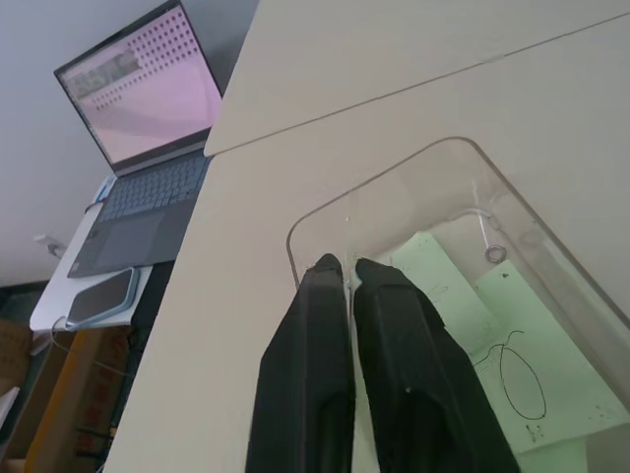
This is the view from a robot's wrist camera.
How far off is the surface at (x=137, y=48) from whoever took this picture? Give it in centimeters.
71.3 centimetres

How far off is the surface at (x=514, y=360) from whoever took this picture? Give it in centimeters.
16.3 centimetres

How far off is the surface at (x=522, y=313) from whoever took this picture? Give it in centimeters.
17.3 centimetres

